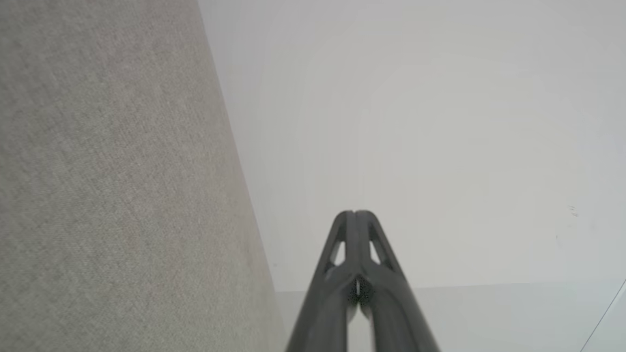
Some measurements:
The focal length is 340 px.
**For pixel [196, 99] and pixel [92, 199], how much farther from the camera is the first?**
By about 13.2 centimeters.

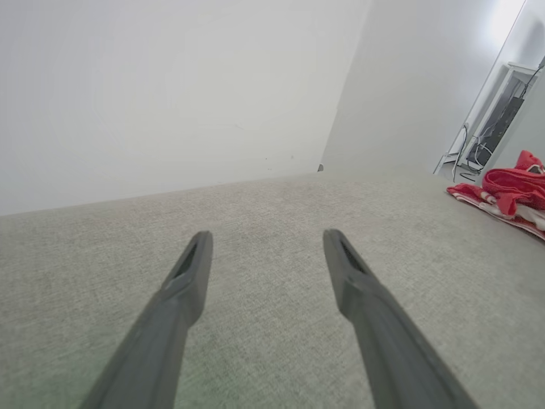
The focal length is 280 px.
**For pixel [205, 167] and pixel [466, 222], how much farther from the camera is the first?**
By about 15.6 centimeters.

